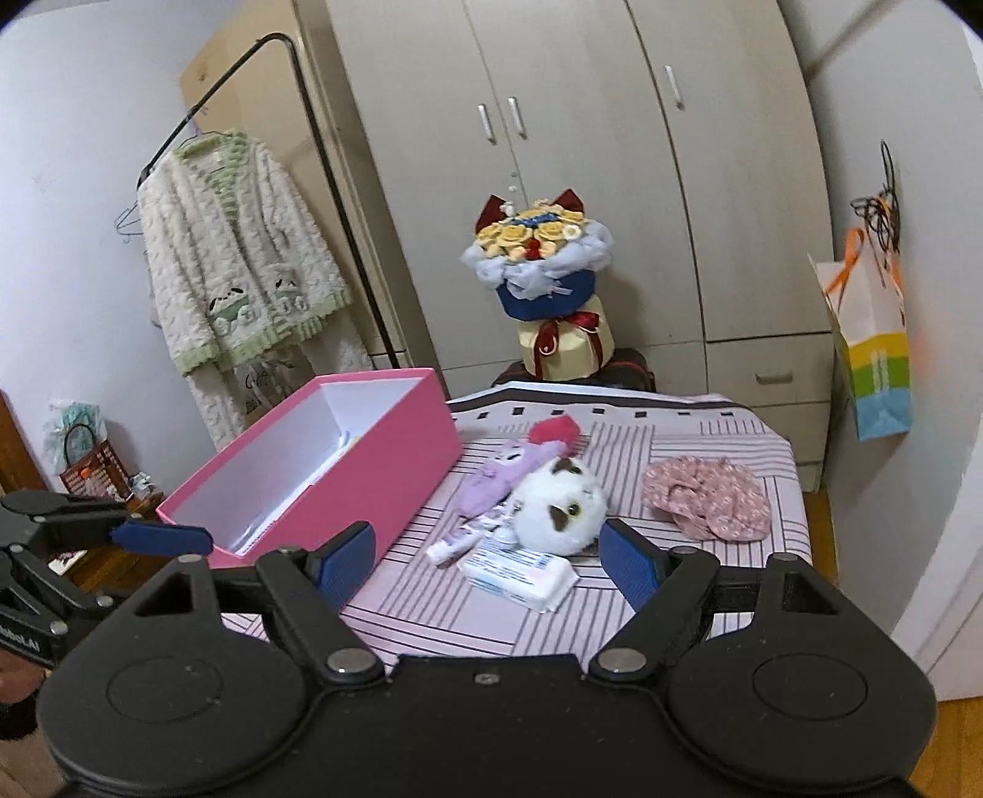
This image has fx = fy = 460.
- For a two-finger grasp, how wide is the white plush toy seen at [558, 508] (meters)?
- In reality, the white plush toy seen at [558, 508] is 0.075 m wide.
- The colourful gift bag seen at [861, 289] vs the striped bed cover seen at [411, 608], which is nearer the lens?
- Of the colourful gift bag seen at [861, 289] and the striped bed cover seen at [411, 608], the one in front from the camera's view is the striped bed cover.
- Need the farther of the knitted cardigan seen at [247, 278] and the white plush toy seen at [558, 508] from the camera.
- Depth comparison of the knitted cardigan seen at [247, 278] and the white plush toy seen at [558, 508]: the farther is the knitted cardigan.
